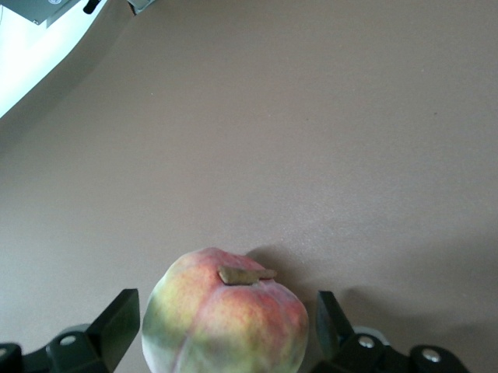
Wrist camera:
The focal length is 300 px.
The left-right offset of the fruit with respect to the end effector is 0.007 m left.
